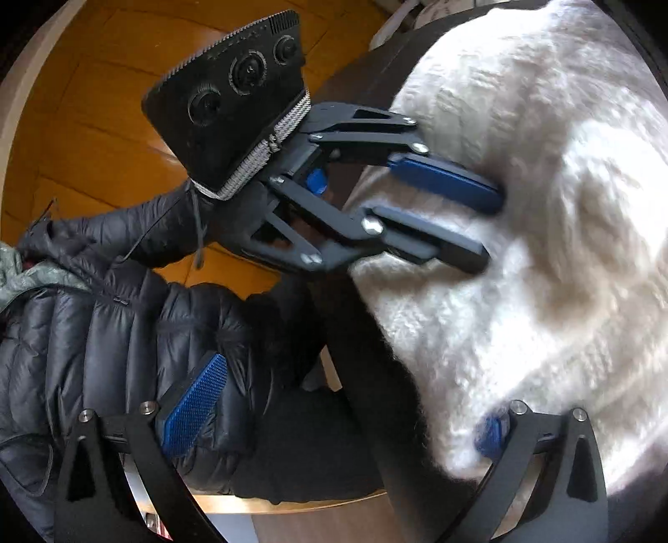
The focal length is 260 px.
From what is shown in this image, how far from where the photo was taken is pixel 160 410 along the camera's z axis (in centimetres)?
5.9

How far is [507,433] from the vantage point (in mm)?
55

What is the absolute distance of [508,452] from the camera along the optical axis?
45 mm

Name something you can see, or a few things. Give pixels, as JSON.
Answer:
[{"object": "orange wooden floor", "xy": [83, 125]}, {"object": "sweater", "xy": [542, 208]}]

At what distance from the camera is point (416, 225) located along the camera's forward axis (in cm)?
10.2

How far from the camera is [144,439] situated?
0.148ft

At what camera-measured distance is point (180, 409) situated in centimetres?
6.4

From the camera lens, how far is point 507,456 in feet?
0.141
